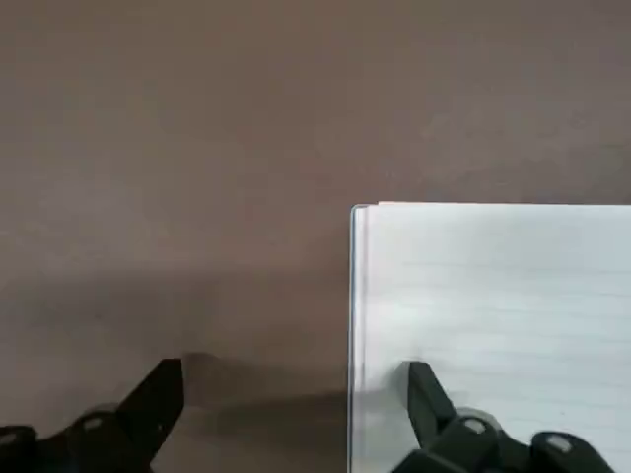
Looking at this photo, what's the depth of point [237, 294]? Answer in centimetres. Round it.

15 centimetres

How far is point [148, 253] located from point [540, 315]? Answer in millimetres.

157 millimetres

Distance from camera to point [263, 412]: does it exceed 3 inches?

Yes

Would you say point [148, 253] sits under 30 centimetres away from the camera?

Yes

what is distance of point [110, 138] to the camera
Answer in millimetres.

156 millimetres

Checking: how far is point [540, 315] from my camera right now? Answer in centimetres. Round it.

15 centimetres

